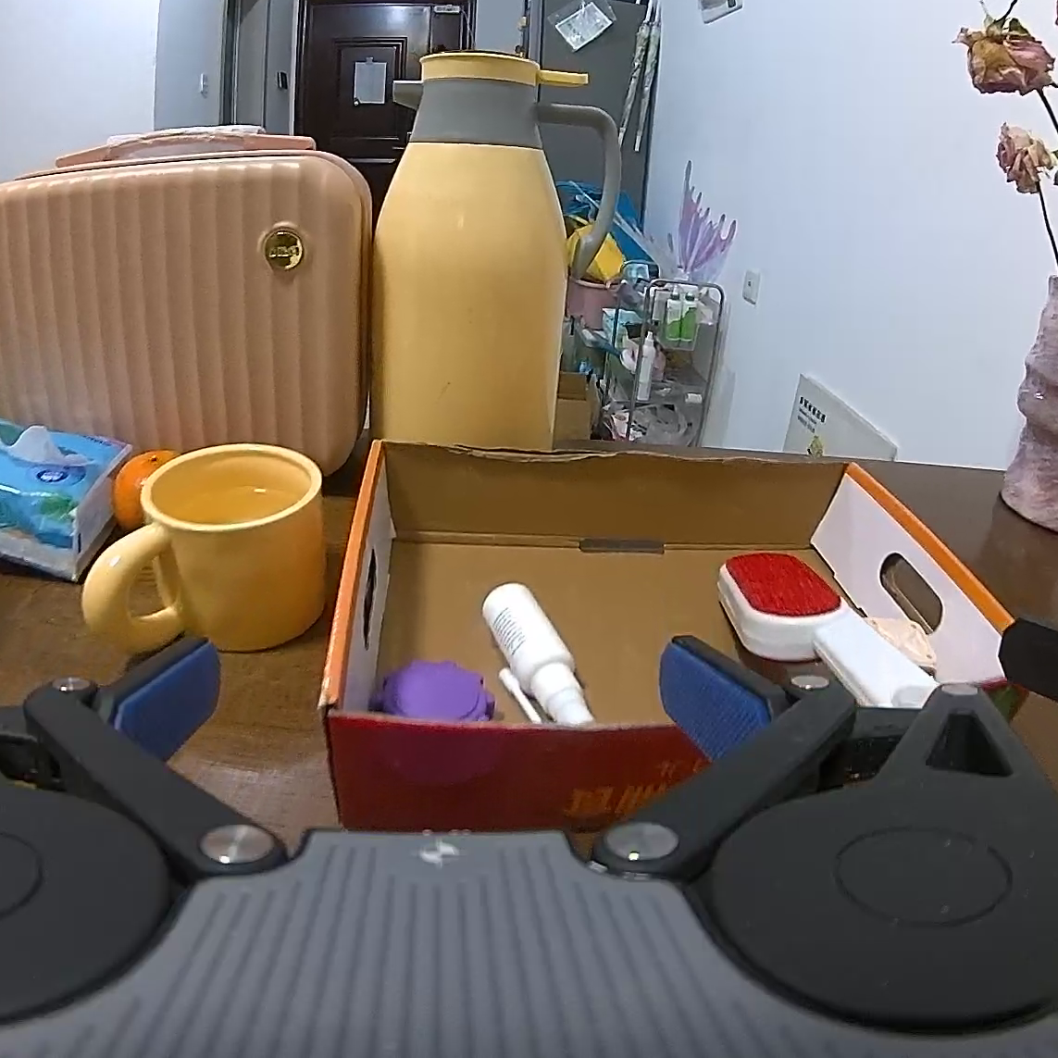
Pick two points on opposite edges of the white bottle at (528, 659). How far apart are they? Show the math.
Actual size ≈ 3.0 cm
Endpoints: (506, 668), (566, 646)
Apparent size = √((566 - 506)² + (668 - 646)²) = 64 px
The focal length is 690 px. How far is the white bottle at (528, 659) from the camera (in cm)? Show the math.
Distance = focal length × actual size / apparent size = 690 × 3.0 / 64 = 32.3 cm
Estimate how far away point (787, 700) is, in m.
0.098
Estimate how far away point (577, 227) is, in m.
2.571
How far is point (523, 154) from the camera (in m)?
0.421
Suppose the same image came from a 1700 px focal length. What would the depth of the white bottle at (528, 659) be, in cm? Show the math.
Distance = focal length × actual size / apparent size = 1700 × 3.0 / 64 = 79.7 cm
